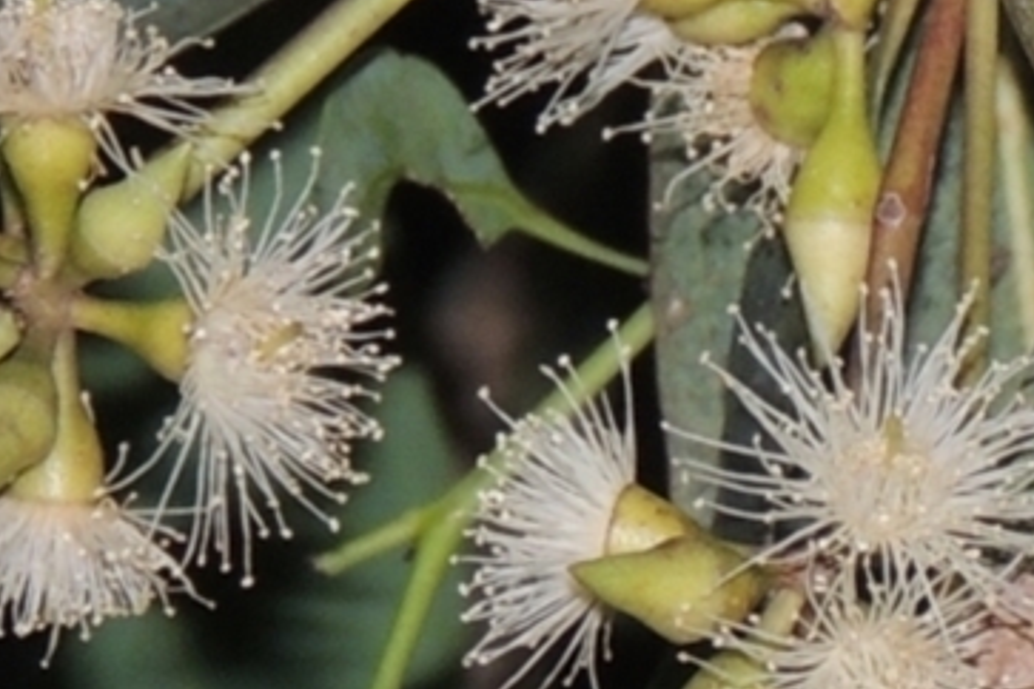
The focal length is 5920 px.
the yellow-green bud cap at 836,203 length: 0.015 m
